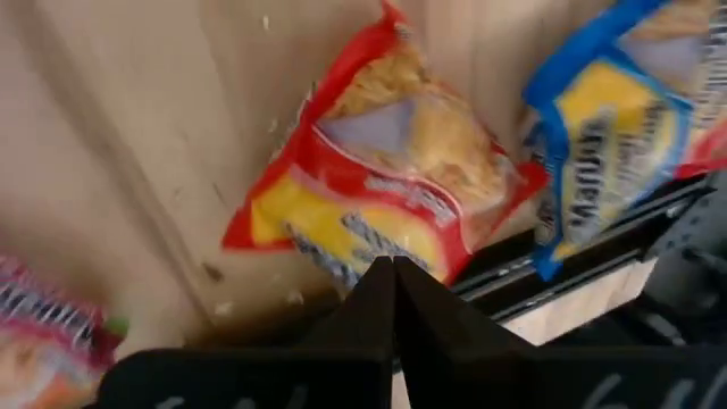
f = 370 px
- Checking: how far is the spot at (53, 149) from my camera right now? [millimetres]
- ~131 millimetres
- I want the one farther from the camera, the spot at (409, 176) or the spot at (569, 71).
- the spot at (569, 71)
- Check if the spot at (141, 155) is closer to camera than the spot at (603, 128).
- yes
